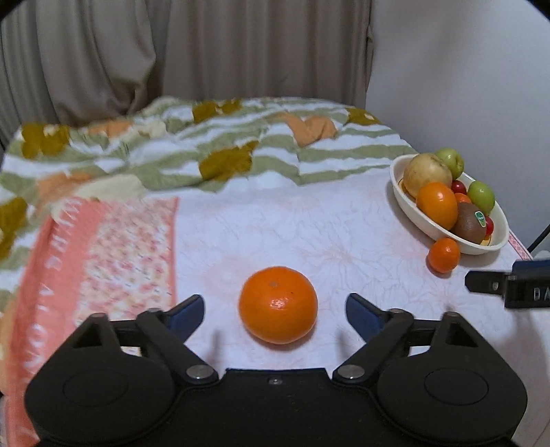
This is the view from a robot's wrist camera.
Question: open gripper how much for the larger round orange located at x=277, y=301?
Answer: I'd say 2.2 inches.

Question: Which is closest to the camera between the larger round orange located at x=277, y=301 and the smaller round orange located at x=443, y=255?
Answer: Closer: the larger round orange

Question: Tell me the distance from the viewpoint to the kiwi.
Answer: 9.2 inches or so.

